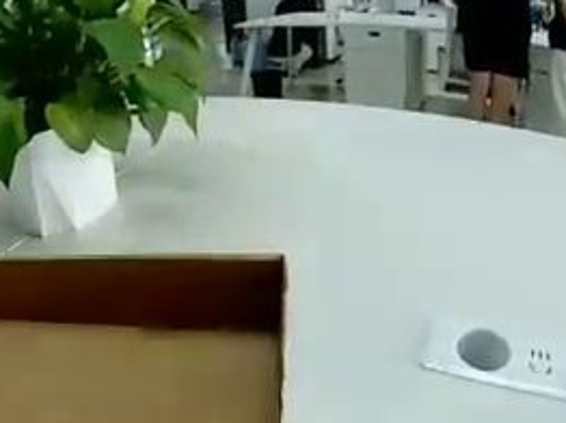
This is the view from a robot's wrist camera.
Looking at point [536, 264] and point [342, 96], the camera sits closer to point [536, 264].
In camera coordinates, the potted plant @ [52, 83] has a depth of 386mm.
The range from the camera to point [376, 5] is 4710mm.
distance from point [333, 389] to the potted plant @ [52, 83] is roughly 365mm
Point [333, 389] is at a depth of 280mm.
Between point [50, 76] and point [426, 385], the one lying at greater depth is point [50, 76].
